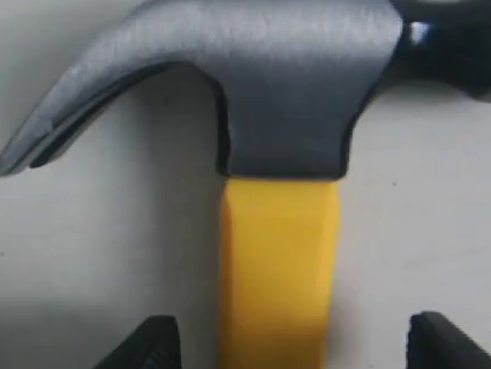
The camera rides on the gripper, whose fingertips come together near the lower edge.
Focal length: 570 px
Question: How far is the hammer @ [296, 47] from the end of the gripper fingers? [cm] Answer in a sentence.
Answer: From the end effector fingertips to the hammer @ [296, 47] it is 6.3 cm.

